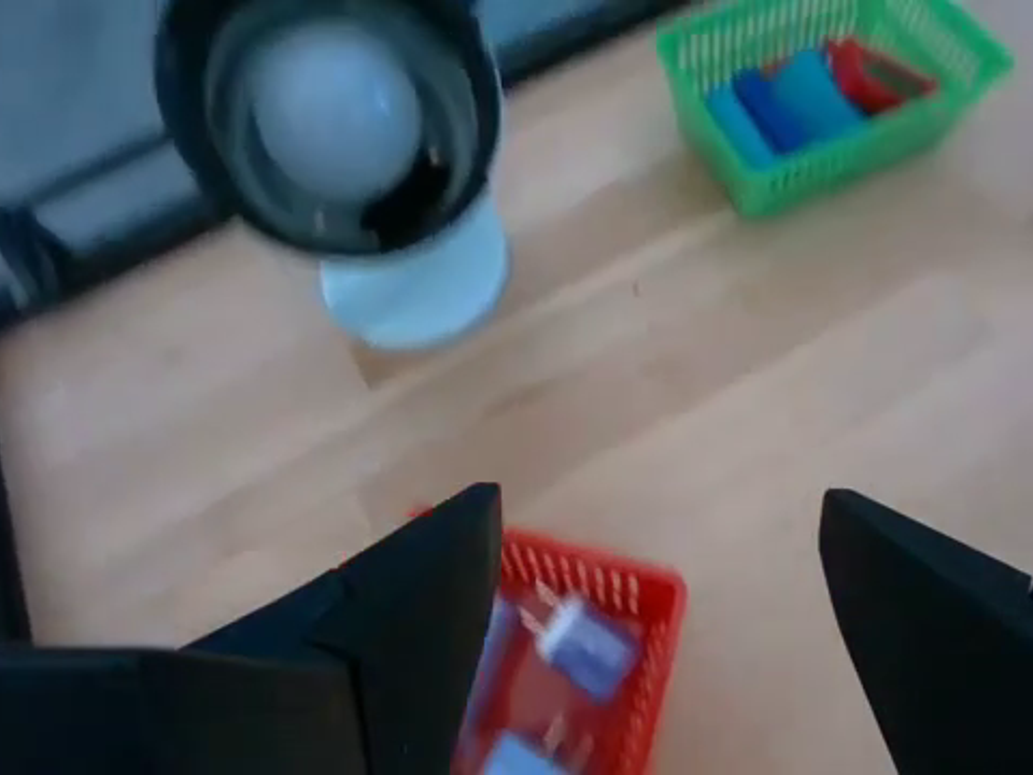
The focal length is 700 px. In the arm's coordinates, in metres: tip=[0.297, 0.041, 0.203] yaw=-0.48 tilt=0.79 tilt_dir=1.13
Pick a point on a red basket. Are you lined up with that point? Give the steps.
Red basket: at (638, 590)
Where the gripper would land, going straight down: (638, 644)
Gap right in the picture: about -0.001 m
Gap up in the picture: about 0.019 m
Picture right, in the arm's axes = (cos(yaw), sin(yaw)) = (cos(-0.48), sin(-0.48)) = (0.887, -0.462)
Picture up, in the arm's axes = (-sin(yaw), cos(yaw)) = (0.462, 0.887)
Move = gap right * picture right + gap up * picture up = -0.001 * (0.887, -0.462) + 0.019 * (0.462, 0.887) = (0.008, 0.017) m
Goal = tip + move = (0.297, 0.041) + (0.008, 0.017) = (0.305, 0.058) m
Distance to move = sqrt(0.008^2 + 0.017^2) = 0.019 m
Lined up (within 0.02 m)? 0.019 < 0.02, so yes
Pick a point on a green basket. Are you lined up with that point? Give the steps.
Green basket: at (747, 33)
Where the gripper would land, going straight down: (638, 644)
Gap right in the picture: about 0.069 m
Gap up in the picture: about 0.324 m
Picture right, in the arm's axes = (cos(yaw), sin(yaw)) = (cos(-0.48), sin(-0.48)) = (0.887, -0.462)
Picture up, in the arm's axes = (-sin(yaw), cos(yaw)) = (0.462, 0.887)
Move = gap right * picture right + gap up * picture up = 0.069 * (0.887, -0.462) + 0.324 * (0.462, 0.887) = (0.211, 0.256) m
Goal = tip + move = (0.297, 0.041) + (0.211, 0.256) = (0.508, 0.297) m
Distance to move = sqrt(0.211^2 + 0.256^2) = 0.332 m
Lined up (within 0.02 m)? 0.332 >= 0.02, so no
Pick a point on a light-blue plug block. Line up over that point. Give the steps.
Light-blue plug block: at (814, 100)
Where the gripper would land, going straight down: (638, 644)
Gap right in the picture: about 0.100 m
Gap up in the picture: about 0.272 m
Picture right, in the arm's axes = (cos(yaw), sin(yaw)) = (cos(-0.48), sin(-0.48)) = (0.887, -0.462)
Picture up, in the arm's axes = (-sin(yaw), cos(yaw)) = (0.462, 0.887)
Move = gap right * picture right + gap up * picture up = 0.100 * (0.887, -0.462) + 0.272 * (0.462, 0.887) = (0.214, 0.195) m
Goal = tip + move = (0.297, 0.041) + (0.214, 0.195) = (0.511, 0.236) m
Distance to move = sqrt(0.214^2 + 0.195^2) = 0.290 m
Already lined up (within 0.02 m)? 0.290 >= 0.02, so no
